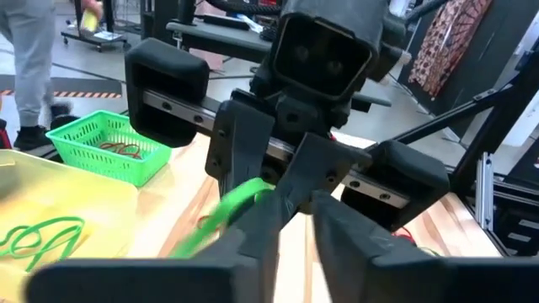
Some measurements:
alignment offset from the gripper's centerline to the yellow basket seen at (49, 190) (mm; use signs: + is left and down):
(291, 104)
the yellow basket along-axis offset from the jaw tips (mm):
206
